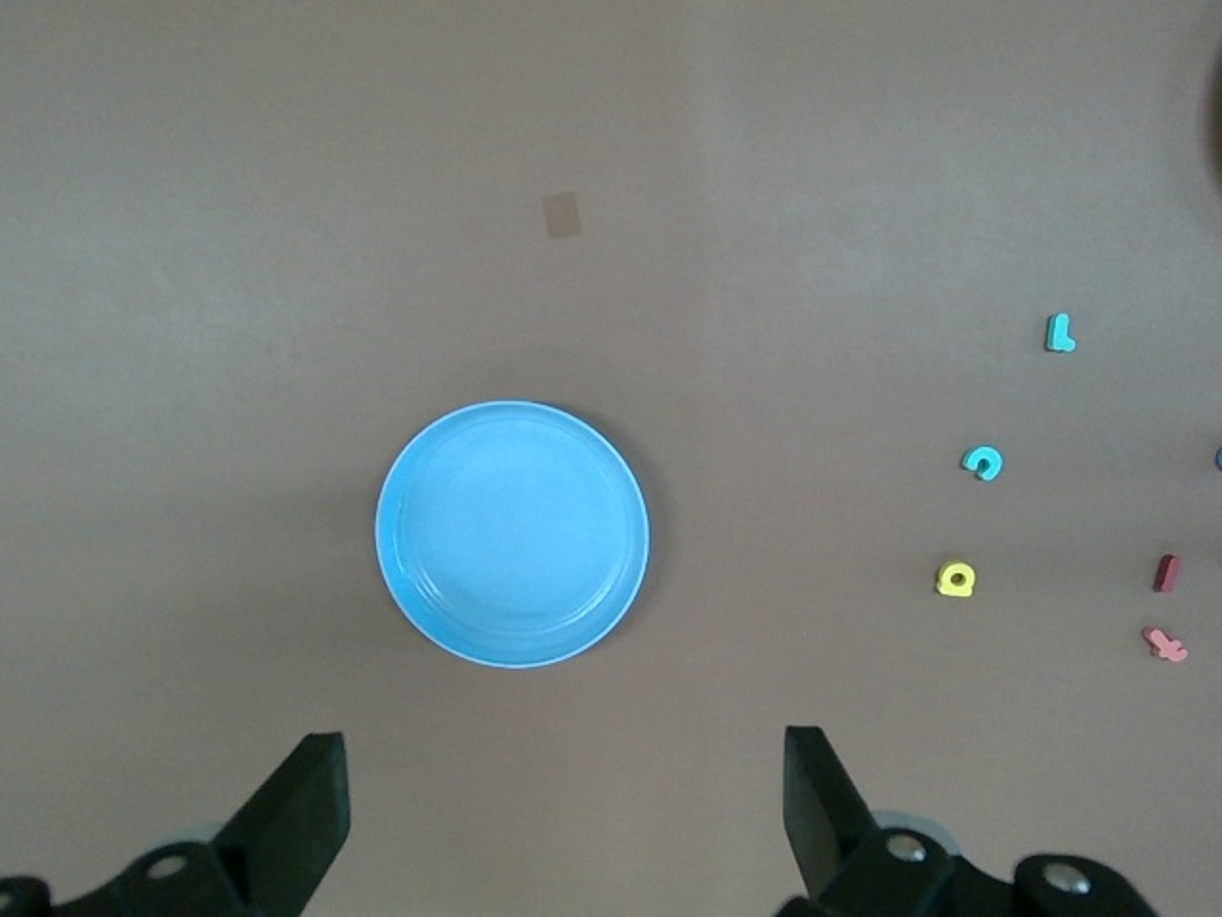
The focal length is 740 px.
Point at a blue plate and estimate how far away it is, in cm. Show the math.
Position in the image: (510, 530)
Edge pixels: (377, 534), (648, 534)
Span in pixels = 648 − 377 = 271 px
Actual span ≈ 19.7 cm
Distance from the camera = focal length × actual span / span in pixels = 740 × 19.7 / 271 = 53.8 cm
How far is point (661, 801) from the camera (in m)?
0.59
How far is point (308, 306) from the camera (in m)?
0.54
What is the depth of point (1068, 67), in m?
0.50
